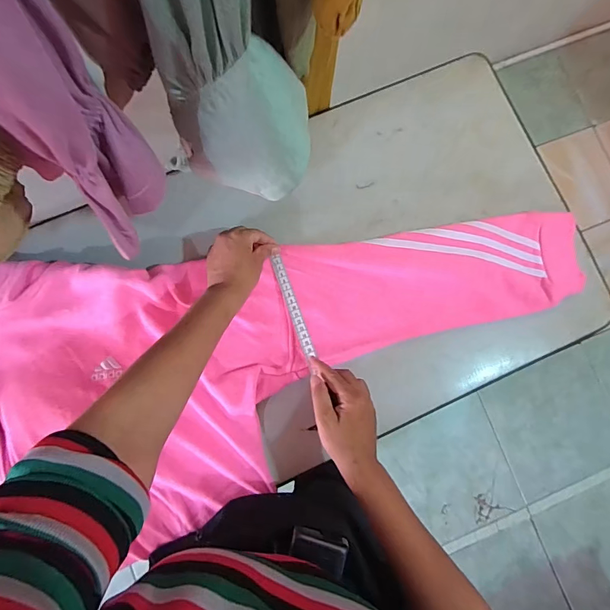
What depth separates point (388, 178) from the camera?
0.565 metres

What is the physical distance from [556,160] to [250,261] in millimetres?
1400

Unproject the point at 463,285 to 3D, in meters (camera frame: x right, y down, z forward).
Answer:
(0.220, -0.027, 0.545)

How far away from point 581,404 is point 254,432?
1253 mm

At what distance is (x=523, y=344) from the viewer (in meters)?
0.543

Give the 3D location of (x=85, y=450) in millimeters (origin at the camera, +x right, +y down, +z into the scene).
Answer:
(-151, 100, 259)

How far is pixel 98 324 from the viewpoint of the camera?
47.5 centimetres

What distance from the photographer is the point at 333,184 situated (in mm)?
546

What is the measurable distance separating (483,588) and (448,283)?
1155mm

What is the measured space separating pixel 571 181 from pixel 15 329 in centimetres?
164.6

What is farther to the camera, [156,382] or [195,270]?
[195,270]

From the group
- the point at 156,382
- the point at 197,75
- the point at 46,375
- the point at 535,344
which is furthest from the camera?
the point at 535,344

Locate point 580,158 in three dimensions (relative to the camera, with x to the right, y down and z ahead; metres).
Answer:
(0.959, -0.511, 1.383)

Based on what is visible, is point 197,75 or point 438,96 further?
point 438,96

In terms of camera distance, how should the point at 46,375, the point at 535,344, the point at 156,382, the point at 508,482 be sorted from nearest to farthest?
the point at 156,382, the point at 46,375, the point at 535,344, the point at 508,482

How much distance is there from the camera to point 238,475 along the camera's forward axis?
0.479 meters

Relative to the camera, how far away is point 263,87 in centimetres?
21.2

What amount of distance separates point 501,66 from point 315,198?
4.151ft

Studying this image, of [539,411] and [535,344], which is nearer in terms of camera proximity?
[535,344]

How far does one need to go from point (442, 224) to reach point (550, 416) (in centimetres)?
104.1

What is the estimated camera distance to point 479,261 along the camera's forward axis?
1.796 feet

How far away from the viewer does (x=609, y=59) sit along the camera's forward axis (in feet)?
4.438

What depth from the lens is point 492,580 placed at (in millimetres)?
1183
